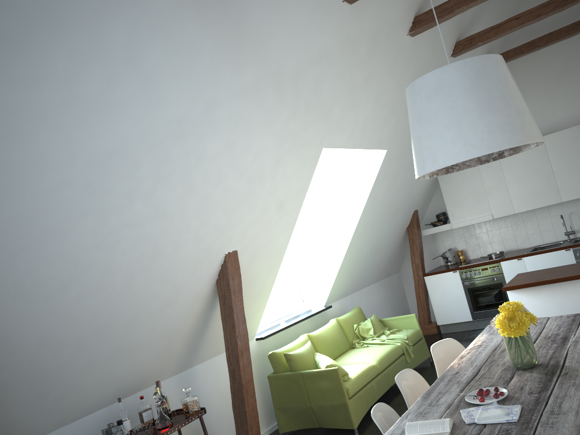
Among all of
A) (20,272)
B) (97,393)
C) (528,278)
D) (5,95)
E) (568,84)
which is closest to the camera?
(5,95)

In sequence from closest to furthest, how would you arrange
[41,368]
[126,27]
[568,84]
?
[126,27] < [41,368] < [568,84]

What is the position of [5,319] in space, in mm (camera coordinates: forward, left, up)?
(2882, 1578, -564)

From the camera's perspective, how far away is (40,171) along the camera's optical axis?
8.64 feet

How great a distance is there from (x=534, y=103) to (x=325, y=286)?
3957 mm

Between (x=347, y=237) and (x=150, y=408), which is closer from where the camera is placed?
(x=150, y=408)

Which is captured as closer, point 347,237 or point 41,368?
point 41,368

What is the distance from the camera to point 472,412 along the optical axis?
7.96 feet

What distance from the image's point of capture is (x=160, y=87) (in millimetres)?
2988

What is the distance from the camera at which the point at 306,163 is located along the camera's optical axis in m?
4.68

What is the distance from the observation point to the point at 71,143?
2.70 metres

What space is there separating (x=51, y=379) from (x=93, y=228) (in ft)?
3.63

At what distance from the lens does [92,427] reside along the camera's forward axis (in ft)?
12.7

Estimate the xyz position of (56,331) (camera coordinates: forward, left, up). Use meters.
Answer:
(3.22, 1.45, -0.71)

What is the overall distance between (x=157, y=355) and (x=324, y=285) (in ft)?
9.36

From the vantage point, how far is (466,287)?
7.31 m

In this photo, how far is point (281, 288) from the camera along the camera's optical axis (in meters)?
27.9

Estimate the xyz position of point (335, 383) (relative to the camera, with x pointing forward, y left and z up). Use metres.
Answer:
(4.75, -0.42, -1.53)

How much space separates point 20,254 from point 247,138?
5.69 ft

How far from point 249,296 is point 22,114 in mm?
2954

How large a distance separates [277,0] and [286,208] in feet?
6.26

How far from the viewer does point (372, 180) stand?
6.09 metres
